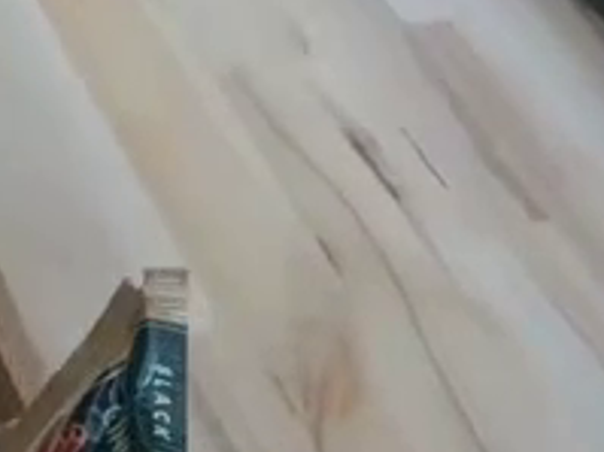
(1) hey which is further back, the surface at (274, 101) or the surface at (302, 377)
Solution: the surface at (274, 101)
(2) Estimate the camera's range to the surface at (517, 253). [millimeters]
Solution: 334 millimetres
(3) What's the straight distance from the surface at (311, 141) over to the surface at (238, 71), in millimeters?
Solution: 34 millimetres
